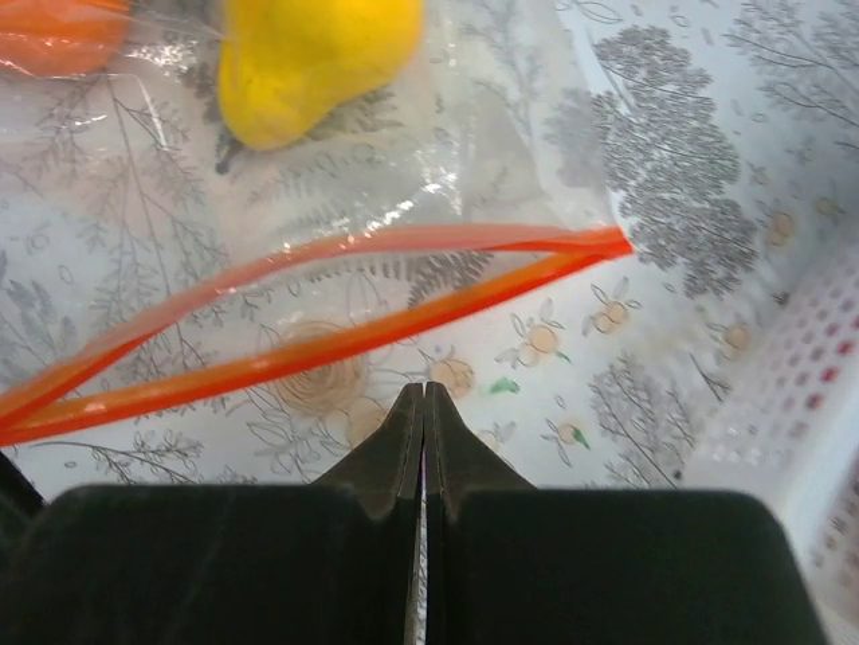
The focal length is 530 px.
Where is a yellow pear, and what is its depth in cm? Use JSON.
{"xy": [297, 57], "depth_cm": 17.3}
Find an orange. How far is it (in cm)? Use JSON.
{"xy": [48, 36], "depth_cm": 19.9}
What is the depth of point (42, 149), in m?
0.211
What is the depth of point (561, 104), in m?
0.239
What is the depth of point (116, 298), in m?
0.212
